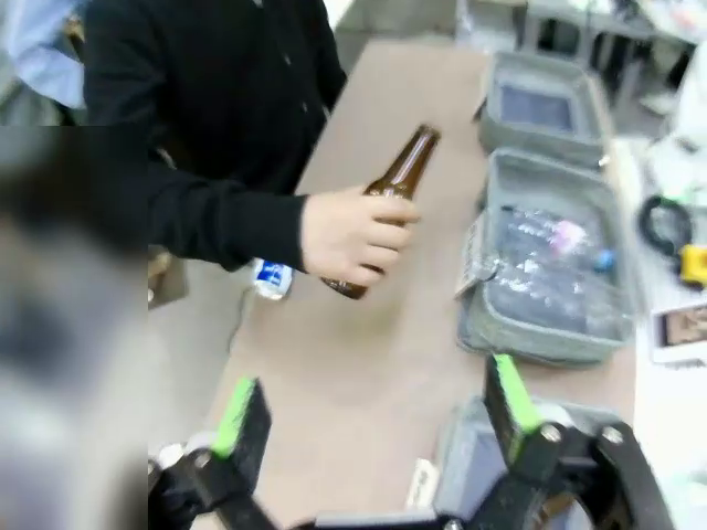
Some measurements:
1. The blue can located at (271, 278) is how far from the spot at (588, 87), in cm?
72.8
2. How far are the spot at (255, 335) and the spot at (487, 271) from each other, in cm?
34.1
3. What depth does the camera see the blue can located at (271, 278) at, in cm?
56.2
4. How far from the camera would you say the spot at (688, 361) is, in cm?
57.4
